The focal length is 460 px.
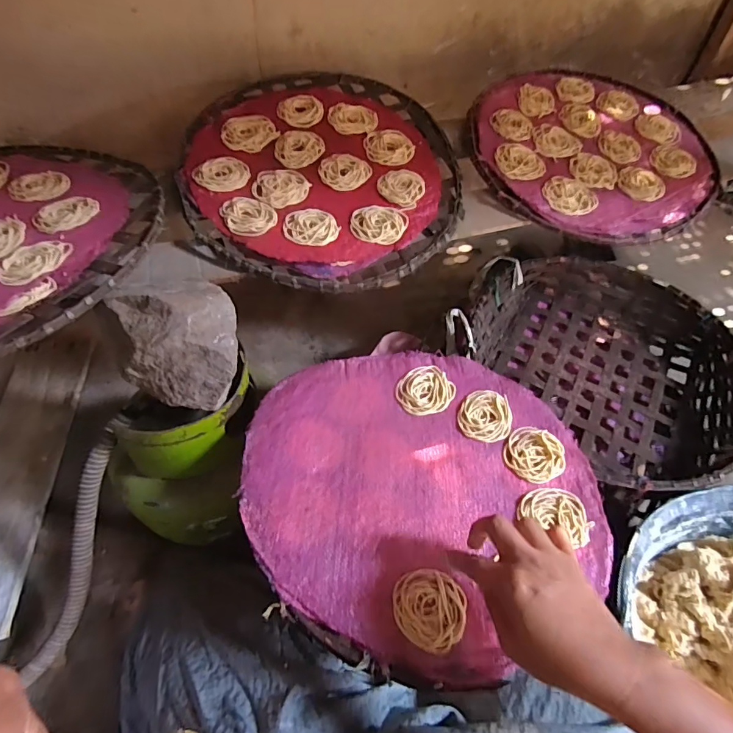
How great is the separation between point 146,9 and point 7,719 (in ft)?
3.04

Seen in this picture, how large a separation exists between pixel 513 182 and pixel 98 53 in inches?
28.04

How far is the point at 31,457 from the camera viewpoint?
0.77 metres

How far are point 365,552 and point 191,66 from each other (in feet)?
2.81

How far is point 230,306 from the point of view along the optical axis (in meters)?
0.49

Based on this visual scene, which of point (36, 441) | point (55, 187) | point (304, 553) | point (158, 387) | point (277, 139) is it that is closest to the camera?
point (304, 553)

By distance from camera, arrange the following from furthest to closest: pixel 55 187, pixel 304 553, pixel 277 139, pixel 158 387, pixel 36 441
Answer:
pixel 36 441, pixel 277 139, pixel 55 187, pixel 158 387, pixel 304 553

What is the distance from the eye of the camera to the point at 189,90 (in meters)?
0.85

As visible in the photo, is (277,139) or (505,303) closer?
(277,139)

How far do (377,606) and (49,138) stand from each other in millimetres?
972

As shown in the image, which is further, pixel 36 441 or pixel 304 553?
pixel 36 441

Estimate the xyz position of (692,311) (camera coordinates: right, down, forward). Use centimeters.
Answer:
(58.0, -9.8, 82.0)

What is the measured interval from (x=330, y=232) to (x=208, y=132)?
0.25 meters

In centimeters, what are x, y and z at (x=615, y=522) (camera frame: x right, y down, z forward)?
(40.0, 25.2, 74.0)

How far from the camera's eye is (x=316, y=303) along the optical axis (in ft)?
3.29

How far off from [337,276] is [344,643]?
400 millimetres

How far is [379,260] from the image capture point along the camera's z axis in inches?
23.46

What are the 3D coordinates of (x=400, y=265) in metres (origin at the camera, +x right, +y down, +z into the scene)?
(0.044, -0.132, 0.604)

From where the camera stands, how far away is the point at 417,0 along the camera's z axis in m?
0.81

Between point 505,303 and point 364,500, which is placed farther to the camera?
point 505,303

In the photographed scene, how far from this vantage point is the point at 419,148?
0.69m

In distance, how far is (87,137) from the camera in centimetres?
86.5

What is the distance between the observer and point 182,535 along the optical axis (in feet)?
1.91
